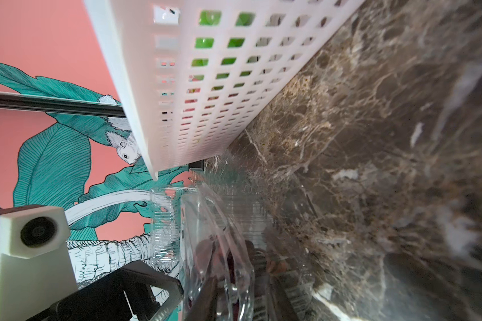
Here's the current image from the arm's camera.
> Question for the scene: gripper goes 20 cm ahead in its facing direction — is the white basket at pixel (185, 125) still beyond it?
No.
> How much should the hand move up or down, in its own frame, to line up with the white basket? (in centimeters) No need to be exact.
Target offset 6 cm up.
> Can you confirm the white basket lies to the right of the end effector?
No.
